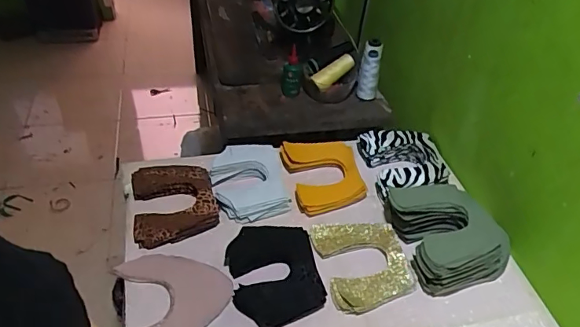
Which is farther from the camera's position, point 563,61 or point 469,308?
point 469,308

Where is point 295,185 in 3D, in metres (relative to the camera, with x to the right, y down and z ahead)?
(0.011, 0.039, 0.873)

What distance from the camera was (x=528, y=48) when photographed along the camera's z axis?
0.732 m

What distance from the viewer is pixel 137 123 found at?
2.435 meters

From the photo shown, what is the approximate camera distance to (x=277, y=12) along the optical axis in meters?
1.179

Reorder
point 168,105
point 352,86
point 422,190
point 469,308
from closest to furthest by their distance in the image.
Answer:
1. point 469,308
2. point 422,190
3. point 352,86
4. point 168,105

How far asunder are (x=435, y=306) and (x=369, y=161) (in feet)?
1.047

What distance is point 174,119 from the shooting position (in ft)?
7.864

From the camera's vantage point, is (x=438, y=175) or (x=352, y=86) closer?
(x=438, y=175)

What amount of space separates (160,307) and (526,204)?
0.577 meters

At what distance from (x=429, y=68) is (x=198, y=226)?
59.6cm

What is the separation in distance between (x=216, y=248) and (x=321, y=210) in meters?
0.205

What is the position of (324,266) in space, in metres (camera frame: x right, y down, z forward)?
(0.053, 0.160, 0.749)

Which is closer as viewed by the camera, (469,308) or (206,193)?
(469,308)

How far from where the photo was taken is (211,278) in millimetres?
721

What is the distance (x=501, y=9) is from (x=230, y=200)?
1.792ft

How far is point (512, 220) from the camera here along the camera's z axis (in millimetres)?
790

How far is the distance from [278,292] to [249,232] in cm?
11.5

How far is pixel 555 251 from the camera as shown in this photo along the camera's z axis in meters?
0.687

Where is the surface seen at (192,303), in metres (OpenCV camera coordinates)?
(-0.138, 0.200, 0.688)

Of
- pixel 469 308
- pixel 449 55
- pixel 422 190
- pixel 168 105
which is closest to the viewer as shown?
pixel 469 308

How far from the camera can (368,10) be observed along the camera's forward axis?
1.290m

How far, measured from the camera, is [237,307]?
2.250 feet
